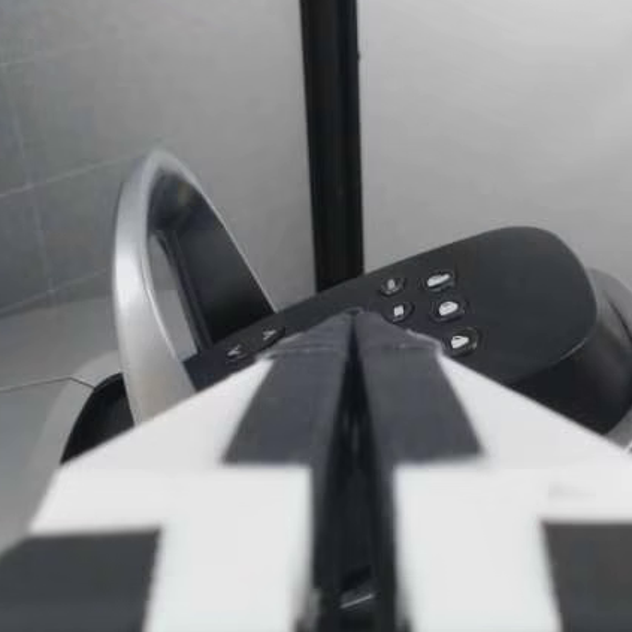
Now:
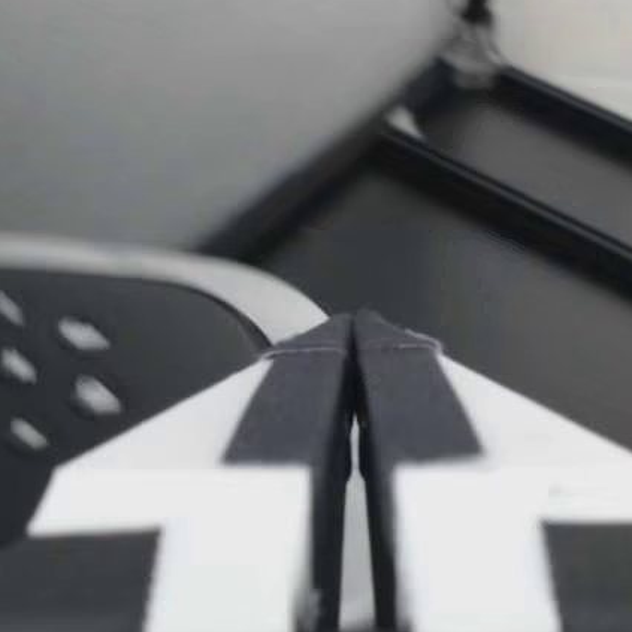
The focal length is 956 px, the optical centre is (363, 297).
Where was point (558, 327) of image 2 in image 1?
out of view
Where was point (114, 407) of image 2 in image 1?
hidden
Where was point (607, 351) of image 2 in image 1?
out of view
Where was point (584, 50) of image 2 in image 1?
out of view
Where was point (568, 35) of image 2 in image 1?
out of view
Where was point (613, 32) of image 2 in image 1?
out of view
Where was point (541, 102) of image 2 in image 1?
out of view
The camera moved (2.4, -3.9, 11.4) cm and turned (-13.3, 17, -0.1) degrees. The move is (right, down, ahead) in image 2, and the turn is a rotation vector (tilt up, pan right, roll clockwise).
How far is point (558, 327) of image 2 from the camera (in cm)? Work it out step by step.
Match in image 1: out of view, so can't triangulate
Depth ≈ 66.1 cm
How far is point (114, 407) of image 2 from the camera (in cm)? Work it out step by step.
Match in image 1: hidden, so can't triangulate
Depth ≈ 18.0 cm
